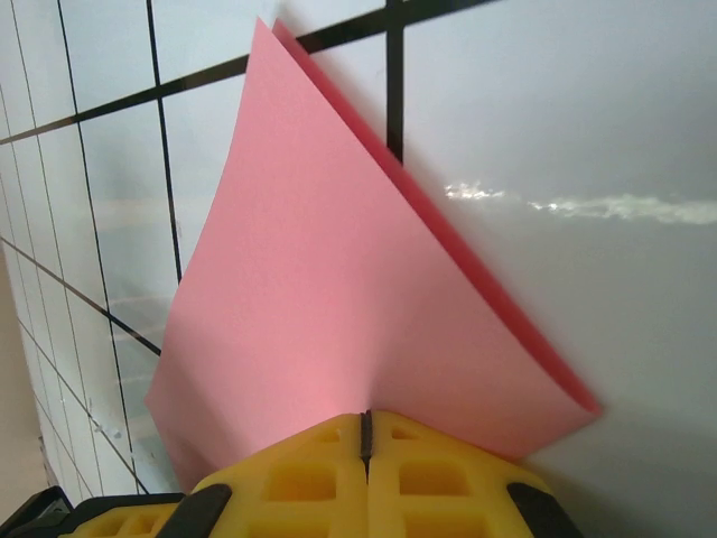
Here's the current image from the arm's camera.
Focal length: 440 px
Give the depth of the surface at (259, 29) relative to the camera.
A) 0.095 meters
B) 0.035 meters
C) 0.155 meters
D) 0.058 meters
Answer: A)
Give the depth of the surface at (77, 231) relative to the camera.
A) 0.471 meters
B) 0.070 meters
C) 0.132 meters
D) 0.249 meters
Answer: D)
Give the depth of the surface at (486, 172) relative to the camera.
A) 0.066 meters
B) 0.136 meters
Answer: A)
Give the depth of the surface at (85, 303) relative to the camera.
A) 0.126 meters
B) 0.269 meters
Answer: B)
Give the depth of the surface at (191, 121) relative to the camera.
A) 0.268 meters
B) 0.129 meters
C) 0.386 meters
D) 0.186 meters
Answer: B)
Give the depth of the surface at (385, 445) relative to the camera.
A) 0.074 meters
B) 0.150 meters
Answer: A)
